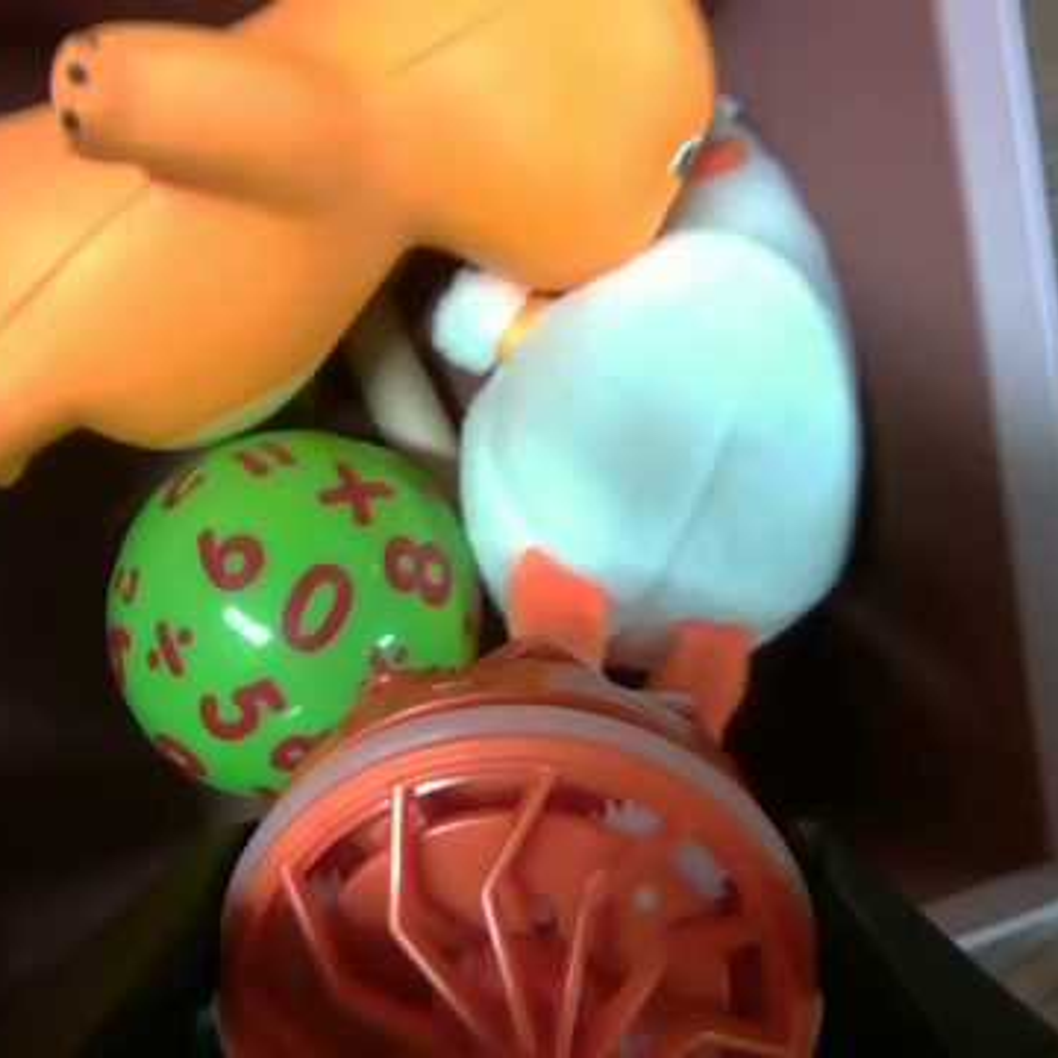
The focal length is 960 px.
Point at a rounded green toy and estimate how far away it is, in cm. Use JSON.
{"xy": [295, 589], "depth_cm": 14.5}
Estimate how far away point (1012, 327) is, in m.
0.164
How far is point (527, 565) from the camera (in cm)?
15.5
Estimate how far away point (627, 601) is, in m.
0.154
